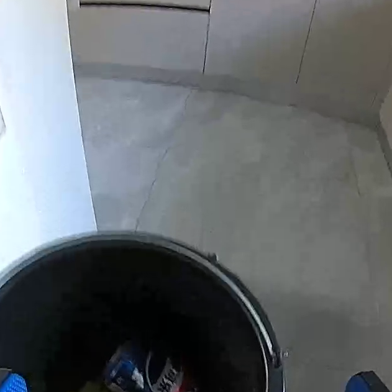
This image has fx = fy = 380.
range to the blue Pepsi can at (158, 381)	362 mm
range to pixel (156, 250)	295 mm
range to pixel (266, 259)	1099 mm
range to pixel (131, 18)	1562 mm
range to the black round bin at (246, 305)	269 mm
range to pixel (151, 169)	1338 mm
